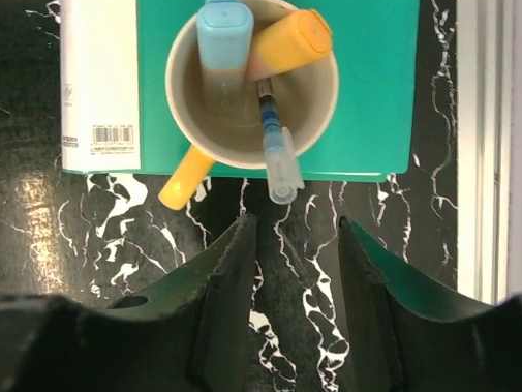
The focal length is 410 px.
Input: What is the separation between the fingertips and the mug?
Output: 8.0 cm
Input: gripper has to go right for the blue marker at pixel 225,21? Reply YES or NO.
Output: NO
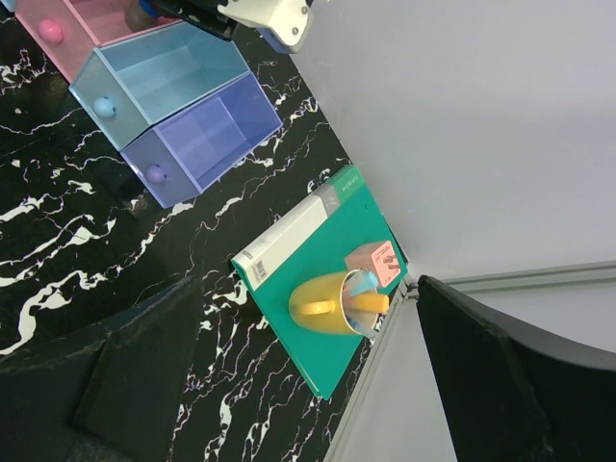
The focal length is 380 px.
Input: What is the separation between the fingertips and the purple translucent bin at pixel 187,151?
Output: 35.1 cm
